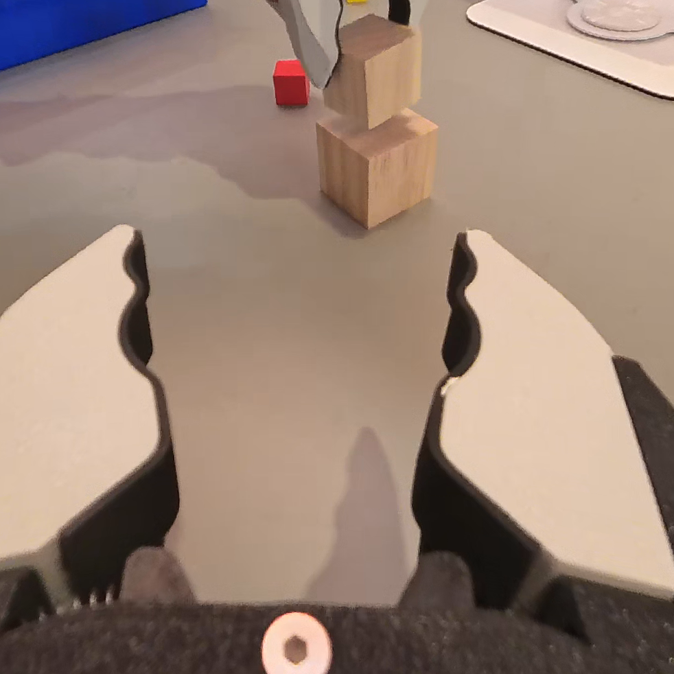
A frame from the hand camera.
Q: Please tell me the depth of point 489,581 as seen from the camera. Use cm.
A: It's roughly 7.4 centimetres from the lens.
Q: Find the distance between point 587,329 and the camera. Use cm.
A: Close to 9.8 centimetres.
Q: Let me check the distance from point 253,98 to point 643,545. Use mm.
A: Roughly 431 millimetres.
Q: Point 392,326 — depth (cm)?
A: Around 28.5 centimetres.
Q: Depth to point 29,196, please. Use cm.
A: I'd estimate 35.8 centimetres.
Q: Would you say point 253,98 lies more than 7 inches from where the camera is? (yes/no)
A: Yes.
